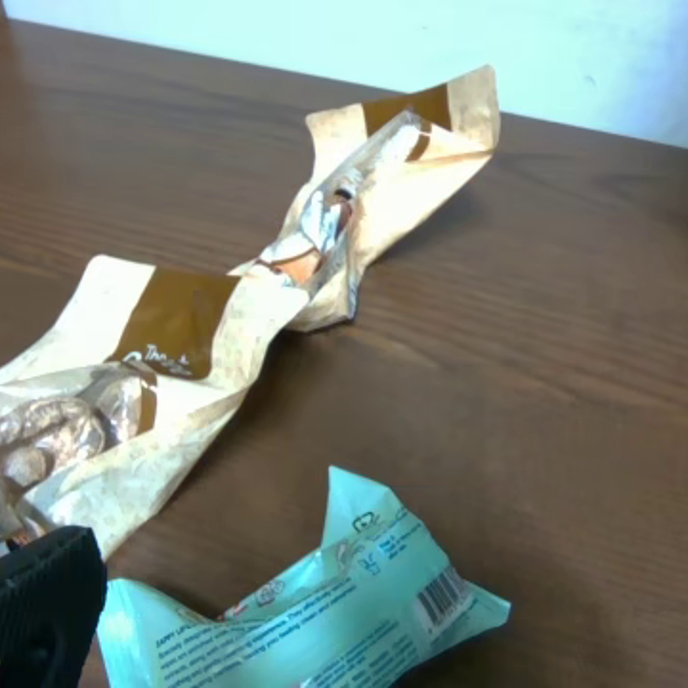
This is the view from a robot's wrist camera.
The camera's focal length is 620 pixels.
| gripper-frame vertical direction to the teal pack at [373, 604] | down |
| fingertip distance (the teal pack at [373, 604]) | 10.4 cm |
